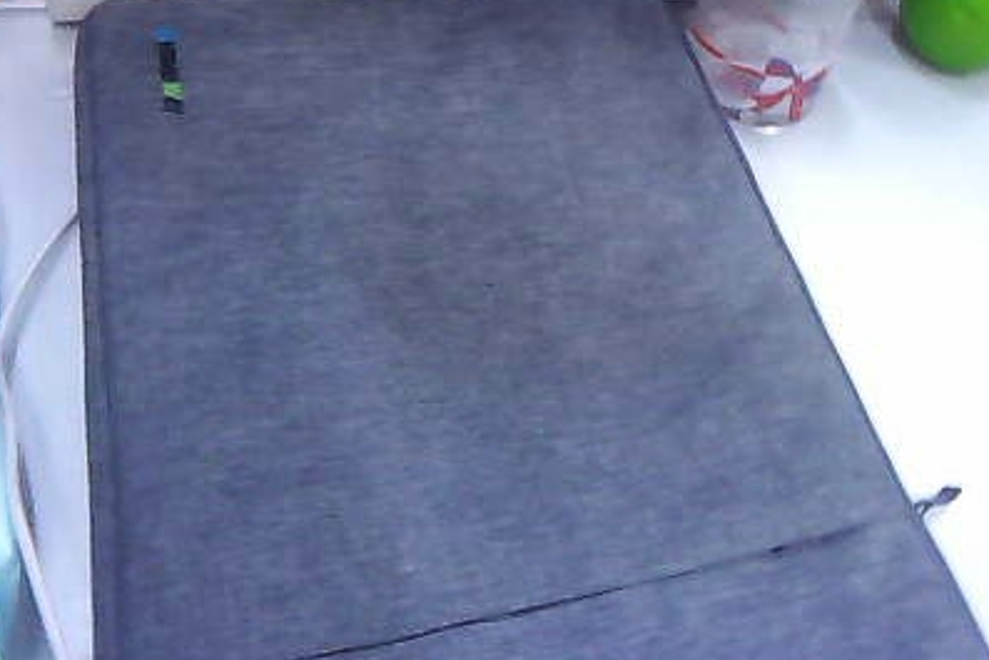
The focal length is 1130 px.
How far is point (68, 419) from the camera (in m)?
0.396
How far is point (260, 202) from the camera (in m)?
0.445
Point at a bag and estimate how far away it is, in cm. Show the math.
Pixel: (482, 437)
Edge pixels: (91, 453), (870, 426)
Span in pixels = sqrt((870 - 91)^2 + (453 - 426)^2) = 779 px
Actual span: about 27.8 cm
Distance from the camera = focal length * actual span / span in pixels = 1130 * 27.8 / 779 = 40.3 cm
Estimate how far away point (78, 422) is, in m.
0.396
